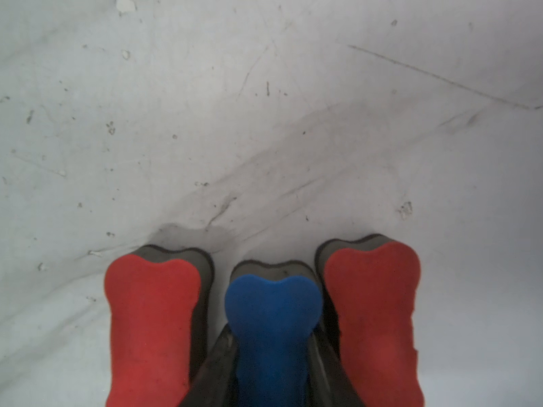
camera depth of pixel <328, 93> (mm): 99
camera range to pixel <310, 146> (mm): 101
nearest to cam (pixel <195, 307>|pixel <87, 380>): pixel <195, 307>
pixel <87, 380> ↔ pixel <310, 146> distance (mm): 150
